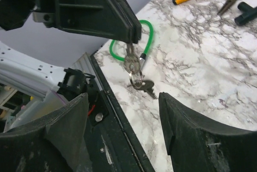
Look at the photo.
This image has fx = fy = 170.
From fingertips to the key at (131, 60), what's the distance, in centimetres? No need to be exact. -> 3 cm
